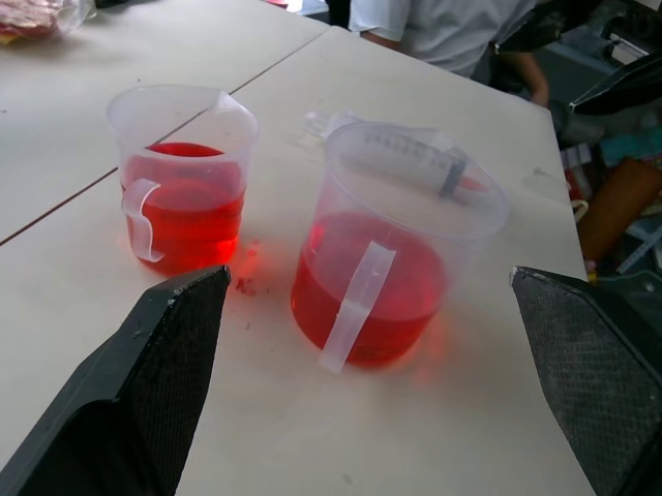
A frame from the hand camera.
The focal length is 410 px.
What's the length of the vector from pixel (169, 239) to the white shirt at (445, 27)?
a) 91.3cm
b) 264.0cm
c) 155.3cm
a
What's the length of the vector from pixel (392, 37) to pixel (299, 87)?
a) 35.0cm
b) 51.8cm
b
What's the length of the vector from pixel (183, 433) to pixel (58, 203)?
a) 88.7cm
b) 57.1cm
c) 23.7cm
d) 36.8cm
c
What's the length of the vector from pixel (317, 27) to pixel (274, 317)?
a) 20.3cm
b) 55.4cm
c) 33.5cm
b
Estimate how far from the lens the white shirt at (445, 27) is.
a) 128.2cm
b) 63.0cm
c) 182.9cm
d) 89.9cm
d
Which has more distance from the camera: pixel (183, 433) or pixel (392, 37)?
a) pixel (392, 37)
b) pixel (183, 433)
a
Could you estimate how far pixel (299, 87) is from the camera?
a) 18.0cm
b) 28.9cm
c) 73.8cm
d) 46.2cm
d
